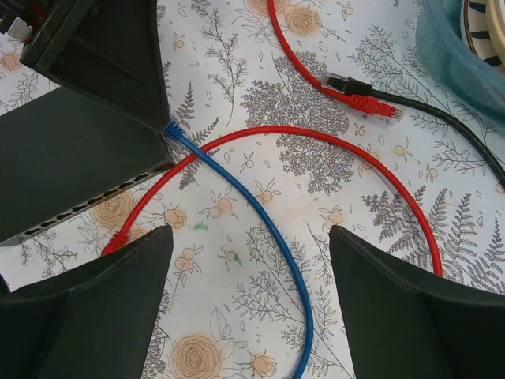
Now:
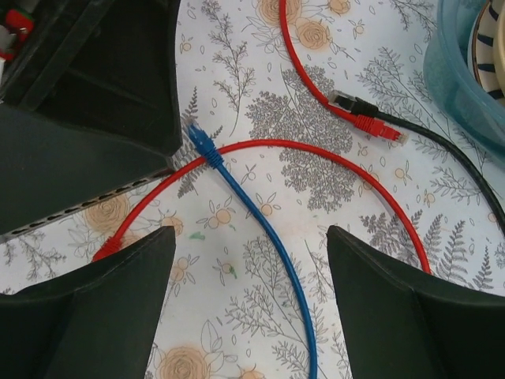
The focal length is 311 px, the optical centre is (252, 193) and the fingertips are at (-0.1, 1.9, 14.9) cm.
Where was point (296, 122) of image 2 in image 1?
[291, 108]
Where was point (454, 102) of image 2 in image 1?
[450, 73]
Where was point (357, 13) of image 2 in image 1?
out of view
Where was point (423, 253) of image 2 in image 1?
[429, 231]
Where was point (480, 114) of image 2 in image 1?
[478, 83]
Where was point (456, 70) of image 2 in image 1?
[445, 40]
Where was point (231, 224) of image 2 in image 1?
[233, 212]
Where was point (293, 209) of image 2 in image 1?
[294, 193]
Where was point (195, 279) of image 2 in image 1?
[201, 268]
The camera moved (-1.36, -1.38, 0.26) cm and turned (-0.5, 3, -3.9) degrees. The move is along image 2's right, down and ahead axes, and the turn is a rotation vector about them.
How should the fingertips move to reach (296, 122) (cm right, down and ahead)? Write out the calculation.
In image 1: (291, 108)
Lens distortion: small
Corrected for the turn = (291, 108) rotated by (0.5, -3, 3.9) degrees = (280, 108)
Shift in x = 280 − 296 = -16 px
Pixels from centre = 280 − 252 = 28 px
Depth = (focal length × move right − pixels from centre × move ahead) ÷ shift = (311 × (-1.36) − 28 × 0.26) ÷ (-16) = (-422.96 − 7.28) ÷ (-16) = -430.24 ÷ (-16) = 26.9 cm
Right of the camera = (x − centre x) × depth ÷ focal length = (296 − 252) × 26.9 ÷ 311 = 3.8 cm
Down from the camera = (y − centre y) × depth ÷ focal length = (122 − 193) × 26.9 ÷ 311 = -6.1 cm
Offset = (right, down, depth) − fingertips = (3.8, -6.1, 26.9) − (-0.1, 1.9, 14.9) = (3.9, -8.0, 12.0) cm
Between the fingers? no
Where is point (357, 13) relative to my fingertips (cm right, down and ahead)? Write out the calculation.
In image 1: out of view, so can't triangulate
Depth ≈ 28.5 cm
Right of the camera ≈ 9.8 cm
Down from the camera ≈ -16.6 cm
Offset = (right, down, depth) − fingertips = (9.8, -16.6, 28.5) − (-0.1, 1.9, 14.9) = (9.9, -18.5, 13.6) cm
Between the fingers? no
